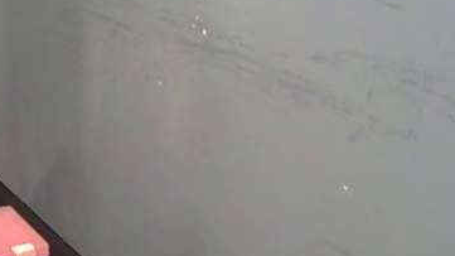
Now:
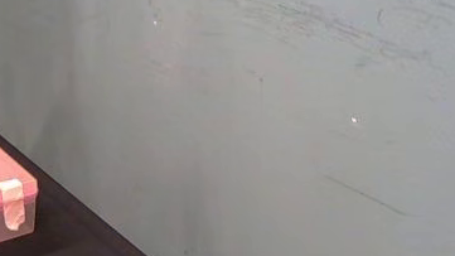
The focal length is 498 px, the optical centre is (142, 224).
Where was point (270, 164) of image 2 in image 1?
[265, 224]
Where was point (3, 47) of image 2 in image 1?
[11, 94]
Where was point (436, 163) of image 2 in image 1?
[422, 233]
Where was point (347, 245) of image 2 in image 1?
out of view
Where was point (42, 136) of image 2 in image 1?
[45, 181]
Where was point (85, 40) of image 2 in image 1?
[91, 95]
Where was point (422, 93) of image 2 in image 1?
[409, 169]
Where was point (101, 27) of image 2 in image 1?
[108, 84]
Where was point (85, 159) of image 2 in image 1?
[86, 206]
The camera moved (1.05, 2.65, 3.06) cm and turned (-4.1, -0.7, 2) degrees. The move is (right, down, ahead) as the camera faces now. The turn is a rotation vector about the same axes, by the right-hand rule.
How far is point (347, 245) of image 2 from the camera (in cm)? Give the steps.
Match in image 1: out of view, so can't triangulate
Depth by eye ~ 67.8 cm
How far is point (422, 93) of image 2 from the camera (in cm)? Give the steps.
Match in image 1: (409, 169)
Lens distortion: small
With the camera's turn undone = (409, 169) rotated by (4.1, 0.7, -2) degrees = (417, 122)
Parallax in y = 122 - 93 = 29 px
Pixels from centre = 122 - 224 = -102 px
Depth = (focal length * move down - pixels from centre * move ahead) / parallax = (498 * 2.65 - (-102) * 3.06) / 29 = (1319.7 - (-312.12)) / 29 = 1631.82 / 29 = 56.3 cm
